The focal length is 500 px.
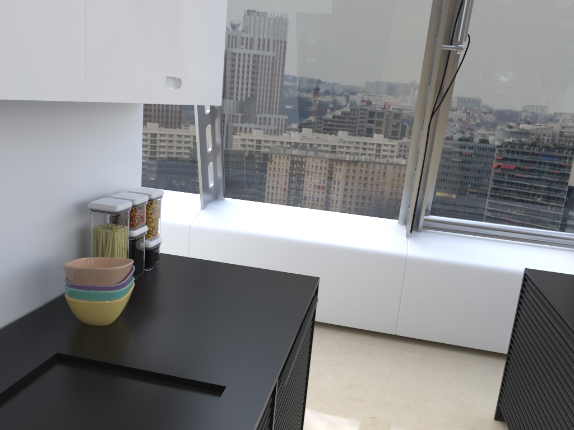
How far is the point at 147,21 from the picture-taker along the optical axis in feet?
4.43

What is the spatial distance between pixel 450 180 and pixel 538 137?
62cm

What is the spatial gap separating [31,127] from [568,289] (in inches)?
87.6

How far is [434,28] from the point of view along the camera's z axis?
309cm

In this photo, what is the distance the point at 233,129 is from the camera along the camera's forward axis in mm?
3739

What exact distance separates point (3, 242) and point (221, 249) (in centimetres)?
221

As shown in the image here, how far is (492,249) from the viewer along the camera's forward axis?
3.38 meters

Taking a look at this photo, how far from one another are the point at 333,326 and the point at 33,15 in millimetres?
3033

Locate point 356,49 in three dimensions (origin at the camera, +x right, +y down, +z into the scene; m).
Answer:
(0.46, -1.09, 3.27)

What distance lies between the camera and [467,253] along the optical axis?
3339 mm

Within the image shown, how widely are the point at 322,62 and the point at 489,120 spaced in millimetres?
1181

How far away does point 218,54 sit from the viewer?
191 centimetres

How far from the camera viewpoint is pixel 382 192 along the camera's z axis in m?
3.71

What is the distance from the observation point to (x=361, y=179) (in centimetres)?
370

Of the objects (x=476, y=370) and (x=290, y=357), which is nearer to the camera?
(x=290, y=357)

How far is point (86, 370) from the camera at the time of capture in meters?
1.29

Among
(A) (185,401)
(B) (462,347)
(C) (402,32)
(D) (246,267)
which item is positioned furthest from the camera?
(B) (462,347)

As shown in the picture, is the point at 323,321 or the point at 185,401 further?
the point at 323,321

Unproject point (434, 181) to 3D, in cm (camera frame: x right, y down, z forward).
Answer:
(105, -24, 355)

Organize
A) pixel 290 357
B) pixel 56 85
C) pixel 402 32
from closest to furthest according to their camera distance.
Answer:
pixel 56 85, pixel 290 357, pixel 402 32

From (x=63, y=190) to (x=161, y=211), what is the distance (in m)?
2.11

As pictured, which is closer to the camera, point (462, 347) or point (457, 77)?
point (457, 77)

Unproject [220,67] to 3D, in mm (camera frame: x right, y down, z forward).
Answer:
(-261, -581, 1954)
